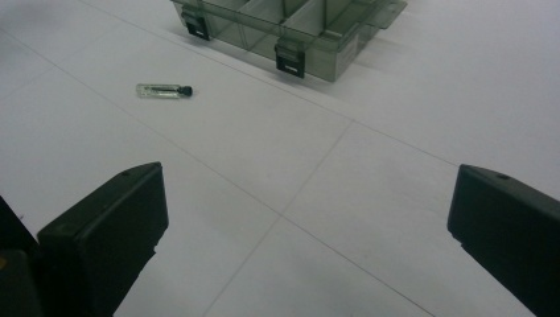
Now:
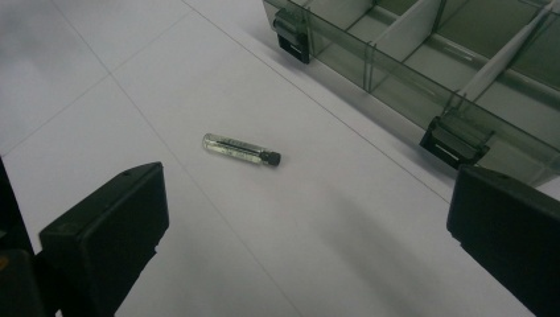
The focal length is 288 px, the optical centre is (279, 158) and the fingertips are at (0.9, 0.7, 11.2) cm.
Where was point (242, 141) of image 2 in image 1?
[164, 84]
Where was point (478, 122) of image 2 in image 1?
[293, 37]
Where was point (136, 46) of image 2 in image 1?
[78, 47]
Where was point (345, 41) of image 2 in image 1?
[223, 14]
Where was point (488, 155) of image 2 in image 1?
[308, 60]
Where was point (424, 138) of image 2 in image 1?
[277, 63]
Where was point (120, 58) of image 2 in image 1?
[64, 55]
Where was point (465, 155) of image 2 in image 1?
[295, 60]
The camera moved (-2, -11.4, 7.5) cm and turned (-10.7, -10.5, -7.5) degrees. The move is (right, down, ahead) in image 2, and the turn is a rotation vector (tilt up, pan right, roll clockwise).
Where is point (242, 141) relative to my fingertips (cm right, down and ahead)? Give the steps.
Same point in image 1: (164, 84)
Lens distortion: small
Without the rotation = (164, 84) rotated by (10.7, 10.5, 7.5) degrees = (230, 17)
Parallax in y = 17 - 141 = -124 px
Pixels from centre = 17 - 158 = -141 px
Depth = (focal length * move down - pixels from centre * move ahead) / parallax = (288 * (-11.4) - (-141) * 7.5) / (-124) = (-3283.2 - (-1057.5)) / (-124) = -2225.7 / (-124) = 17.9 cm
Right of the camera = (x - centre x) * depth / focal length = (242 - 279) * 17.9 / 288 = -2.3 cm
Down from the camera = (y - centre y) * depth / focal length = (141 - 158) * 17.9 / 288 = -1.1 cm
From the fingertips = (right, down, depth) - fingertips = (-2.3, -1.1, 17.9) - (0.9, 0.7, 11.2) = (-3.2, -1.8, 6.7) cm
If I closed now, would that point be between the fingertips? no
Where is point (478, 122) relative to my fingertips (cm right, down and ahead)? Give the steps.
Same point in image 1: (293, 37)
Lens distortion: small
Without the rotation = (293, 37) rotated by (10.7, 10.5, 7.5) degrees = (373, -31)
Parallax in y = -31 - 122 = -153 px
Pixels from centre = -31 - 158 = -189 px
Depth = (focal length * move down - pixels from centre * move ahead) / parallax = (288 * (-11.4) - (-189) * 7.5) / (-153) = (-3283.2 - (-1417.5)) / (-153) = -1865.7 / (-153) = 12.2 cm
Right of the camera = (x - centre x) * depth / focal length = (478 - 279) * 12.2 / 288 = 8.4 cm
Down from the camera = (y - centre y) * depth / focal length = (122 - 158) * 12.2 / 288 = -1.5 cm
From the fingertips = (right, down, depth) - fingertips = (8.4, -1.5, 12.2) - (0.9, 0.7, 11.2) = (7.5, -2.2, 1.0) cm
If I closed now, would that point be between the fingertips? no
